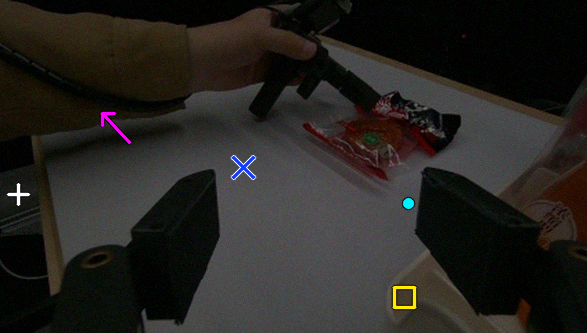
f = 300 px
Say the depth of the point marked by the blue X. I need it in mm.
310 millimetres
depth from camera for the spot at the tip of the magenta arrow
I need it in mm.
301 millimetres
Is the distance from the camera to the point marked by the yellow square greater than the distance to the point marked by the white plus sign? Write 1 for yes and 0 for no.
0
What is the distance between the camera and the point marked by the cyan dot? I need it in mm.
268 millimetres
